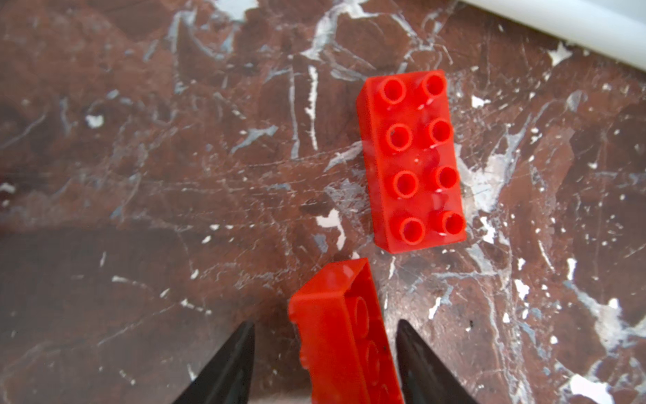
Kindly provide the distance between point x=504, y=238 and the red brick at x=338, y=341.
~95 millimeters

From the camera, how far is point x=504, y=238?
~112 millimeters

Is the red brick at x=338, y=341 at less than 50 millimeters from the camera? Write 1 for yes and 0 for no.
0

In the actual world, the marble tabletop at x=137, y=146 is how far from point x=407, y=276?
~131 millimeters

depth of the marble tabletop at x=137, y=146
~100 millimeters

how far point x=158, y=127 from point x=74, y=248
~58 millimeters

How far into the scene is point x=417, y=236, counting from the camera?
~85 millimeters

